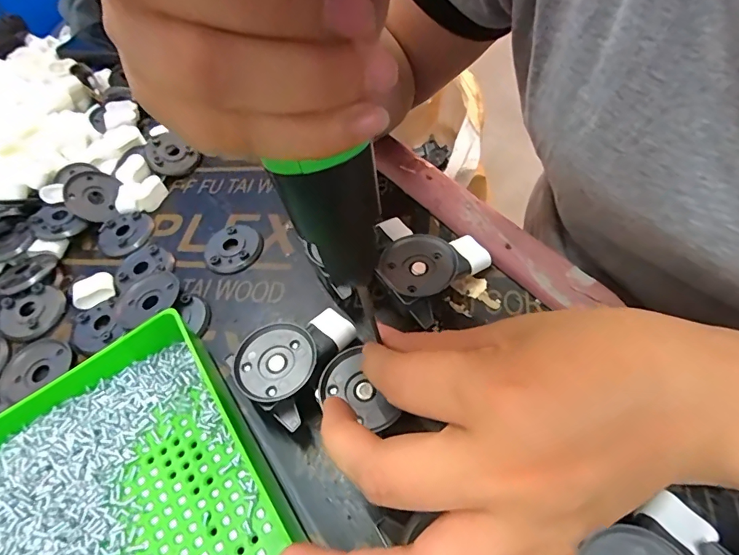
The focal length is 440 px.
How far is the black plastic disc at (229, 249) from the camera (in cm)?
30.6
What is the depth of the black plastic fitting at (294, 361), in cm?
23.8
